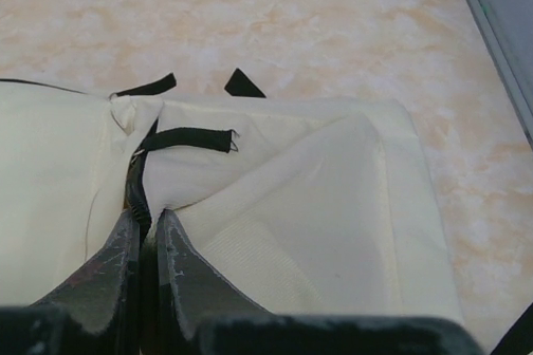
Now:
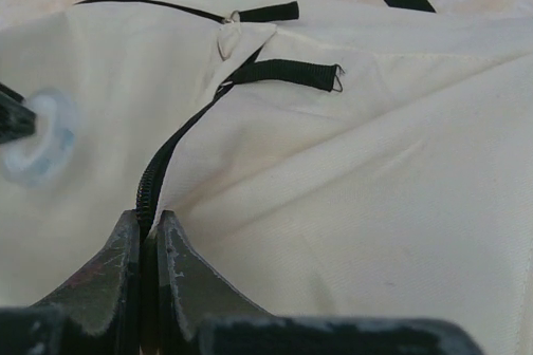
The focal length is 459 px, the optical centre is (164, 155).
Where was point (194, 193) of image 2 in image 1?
hidden
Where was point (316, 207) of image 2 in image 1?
hidden
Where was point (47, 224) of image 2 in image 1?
out of view
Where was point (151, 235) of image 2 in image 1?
on the gripper
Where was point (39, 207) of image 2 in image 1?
out of view
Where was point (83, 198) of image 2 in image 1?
out of view
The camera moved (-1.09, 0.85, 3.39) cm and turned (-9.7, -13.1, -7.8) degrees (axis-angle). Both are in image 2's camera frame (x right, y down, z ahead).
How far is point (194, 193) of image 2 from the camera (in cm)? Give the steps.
In image 1: hidden, so can't triangulate
Estimated depth ≈ 23.2 cm
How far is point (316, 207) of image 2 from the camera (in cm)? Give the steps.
In image 1: hidden, so can't triangulate
Estimated depth ≈ 22.2 cm
